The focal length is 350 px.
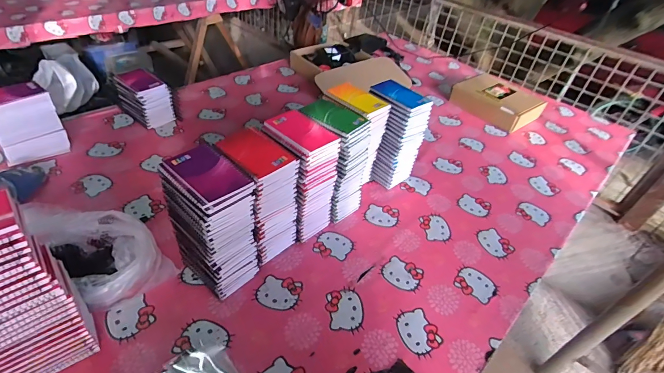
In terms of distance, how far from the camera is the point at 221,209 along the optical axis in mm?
528

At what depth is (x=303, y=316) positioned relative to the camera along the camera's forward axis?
658mm

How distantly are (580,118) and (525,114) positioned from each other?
0.413 m

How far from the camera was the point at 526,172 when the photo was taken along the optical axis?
1.102m

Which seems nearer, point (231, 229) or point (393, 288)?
point (231, 229)

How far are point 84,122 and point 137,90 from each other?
0.212 meters

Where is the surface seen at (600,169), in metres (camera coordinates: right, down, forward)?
(0.909, -0.057, 1.188)

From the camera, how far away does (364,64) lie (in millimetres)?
1388

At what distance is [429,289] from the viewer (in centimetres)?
73.0

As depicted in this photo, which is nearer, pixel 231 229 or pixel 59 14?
pixel 231 229

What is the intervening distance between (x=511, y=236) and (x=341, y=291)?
470 mm

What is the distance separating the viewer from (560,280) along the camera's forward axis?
1944 millimetres

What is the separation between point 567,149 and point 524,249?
23.91 inches

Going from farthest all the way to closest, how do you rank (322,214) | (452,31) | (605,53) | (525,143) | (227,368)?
(452,31) → (605,53) → (525,143) → (322,214) → (227,368)

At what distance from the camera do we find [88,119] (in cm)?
106.8

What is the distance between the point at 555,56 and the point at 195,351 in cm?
174.9

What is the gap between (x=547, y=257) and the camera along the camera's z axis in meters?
0.821

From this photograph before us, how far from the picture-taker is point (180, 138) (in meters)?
1.048

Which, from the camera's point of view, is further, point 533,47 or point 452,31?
point 452,31

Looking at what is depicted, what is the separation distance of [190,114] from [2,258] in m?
0.806

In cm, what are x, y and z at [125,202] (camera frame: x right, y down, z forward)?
(-49.0, 3.8, 83.3)

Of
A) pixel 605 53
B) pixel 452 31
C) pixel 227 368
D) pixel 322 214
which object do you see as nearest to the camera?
pixel 227 368

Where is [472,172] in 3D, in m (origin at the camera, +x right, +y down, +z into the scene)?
(0.422, -0.043, 1.053)
